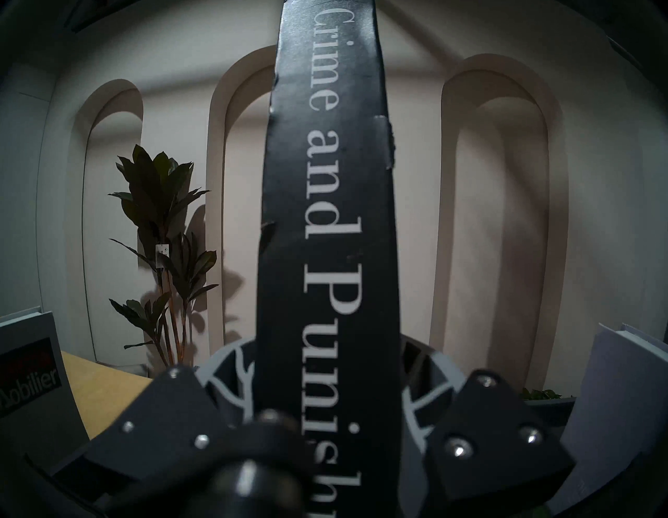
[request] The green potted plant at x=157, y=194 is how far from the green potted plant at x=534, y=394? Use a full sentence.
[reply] The green potted plant at x=534, y=394 and the green potted plant at x=157, y=194 are 234.4 cm apart.
